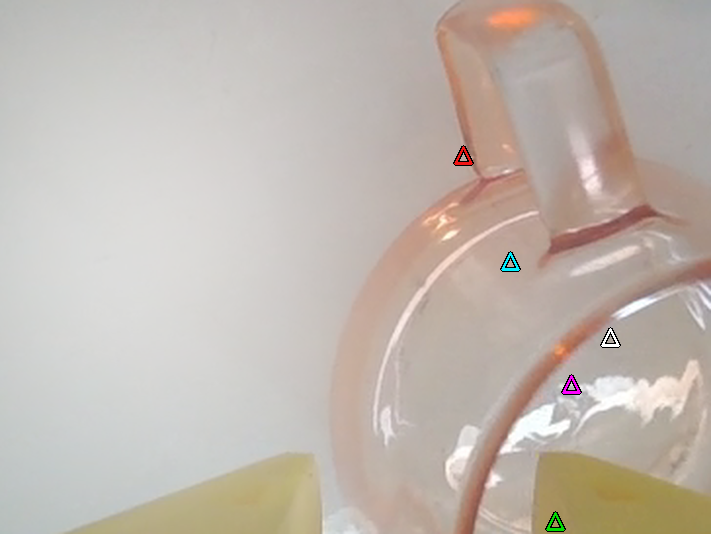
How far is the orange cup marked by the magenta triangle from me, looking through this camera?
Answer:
17.2 centimeters
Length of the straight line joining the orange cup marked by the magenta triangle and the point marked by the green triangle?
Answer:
9.4 centimeters
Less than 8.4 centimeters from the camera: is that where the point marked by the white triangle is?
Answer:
No
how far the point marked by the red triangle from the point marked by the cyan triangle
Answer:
2.5 centimeters
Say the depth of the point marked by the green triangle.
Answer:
8.3 centimeters
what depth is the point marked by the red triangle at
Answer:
16.7 centimeters
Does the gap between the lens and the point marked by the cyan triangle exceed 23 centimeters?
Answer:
No
